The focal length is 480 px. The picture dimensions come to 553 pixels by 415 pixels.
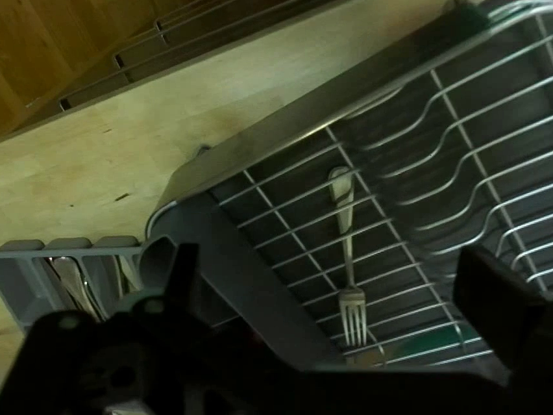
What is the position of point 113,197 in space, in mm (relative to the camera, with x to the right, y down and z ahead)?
(-183, -12, 521)

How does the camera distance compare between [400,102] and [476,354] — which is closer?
[400,102]

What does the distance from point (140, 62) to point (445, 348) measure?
0.657m

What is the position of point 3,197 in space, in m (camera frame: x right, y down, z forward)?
(-0.322, -0.012, 0.536)

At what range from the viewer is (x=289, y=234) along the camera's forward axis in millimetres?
471

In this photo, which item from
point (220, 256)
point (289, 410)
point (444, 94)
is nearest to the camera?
point (289, 410)

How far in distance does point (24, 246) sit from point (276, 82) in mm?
359

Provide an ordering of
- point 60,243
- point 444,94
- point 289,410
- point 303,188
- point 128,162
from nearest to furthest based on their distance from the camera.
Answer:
1. point 289,410
2. point 444,94
3. point 303,188
4. point 128,162
5. point 60,243

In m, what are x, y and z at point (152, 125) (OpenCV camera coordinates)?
(-0.124, -0.082, 0.464)

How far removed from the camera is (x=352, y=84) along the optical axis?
34.6 cm

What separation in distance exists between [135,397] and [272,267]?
1.228ft

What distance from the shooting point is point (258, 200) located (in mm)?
451

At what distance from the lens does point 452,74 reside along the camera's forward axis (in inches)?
14.32

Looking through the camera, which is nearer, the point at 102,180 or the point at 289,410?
the point at 289,410

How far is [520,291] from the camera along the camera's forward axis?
0.431ft

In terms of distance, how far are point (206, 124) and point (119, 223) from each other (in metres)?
0.172

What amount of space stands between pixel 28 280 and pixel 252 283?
0.357 metres

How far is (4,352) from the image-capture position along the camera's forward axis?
711 mm

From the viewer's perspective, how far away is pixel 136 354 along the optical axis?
11.0 centimetres

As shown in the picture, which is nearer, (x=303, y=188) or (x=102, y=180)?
(x=303, y=188)

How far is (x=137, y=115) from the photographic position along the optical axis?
460 millimetres

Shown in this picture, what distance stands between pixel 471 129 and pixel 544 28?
8.2 centimetres

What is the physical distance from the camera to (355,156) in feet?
1.331
